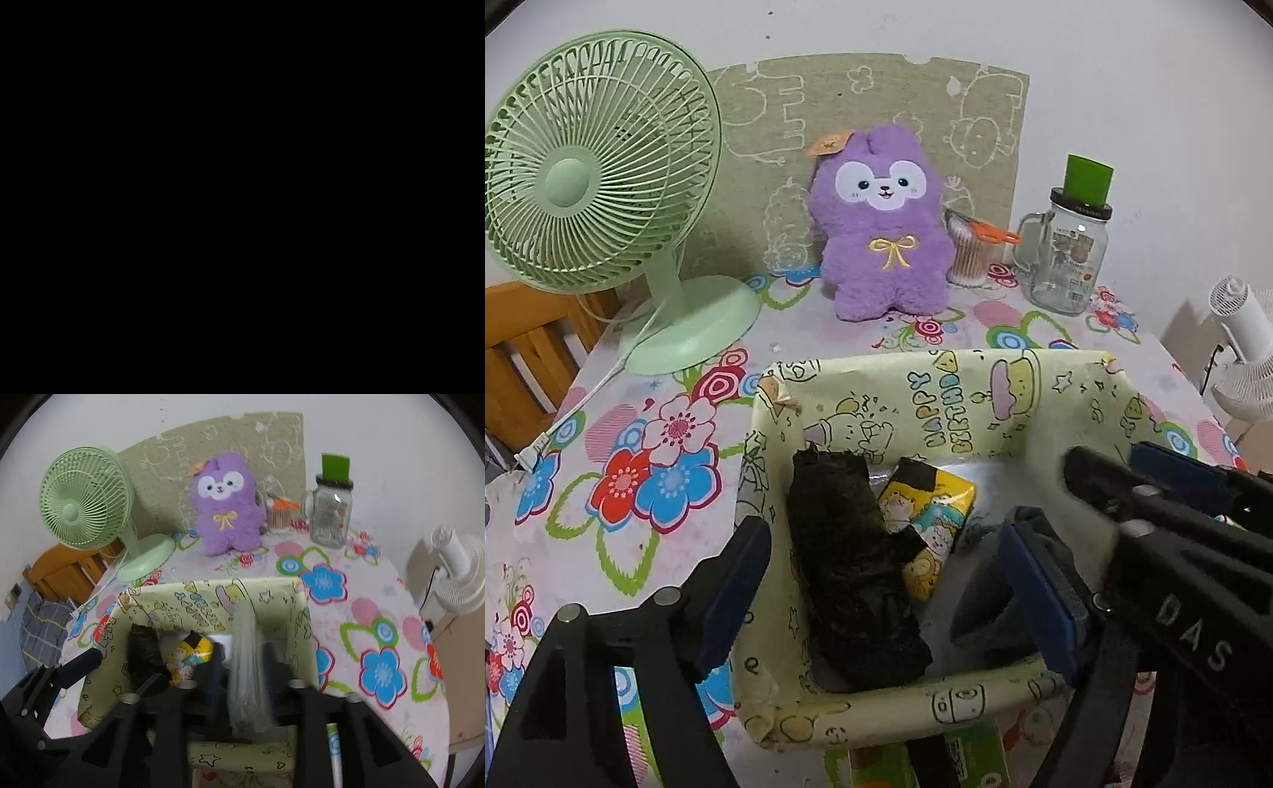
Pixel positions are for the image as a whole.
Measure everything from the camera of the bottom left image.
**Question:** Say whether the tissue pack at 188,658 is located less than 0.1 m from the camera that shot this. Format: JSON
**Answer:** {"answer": false}

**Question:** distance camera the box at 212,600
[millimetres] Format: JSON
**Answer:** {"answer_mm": 184}

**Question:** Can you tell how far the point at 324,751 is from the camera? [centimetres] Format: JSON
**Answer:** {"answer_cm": 4.0}

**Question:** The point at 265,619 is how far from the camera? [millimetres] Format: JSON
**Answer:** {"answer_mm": 196}

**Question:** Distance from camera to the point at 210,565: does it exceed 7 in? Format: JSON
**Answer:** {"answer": true}

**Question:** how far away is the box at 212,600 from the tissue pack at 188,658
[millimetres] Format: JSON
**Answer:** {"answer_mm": 69}

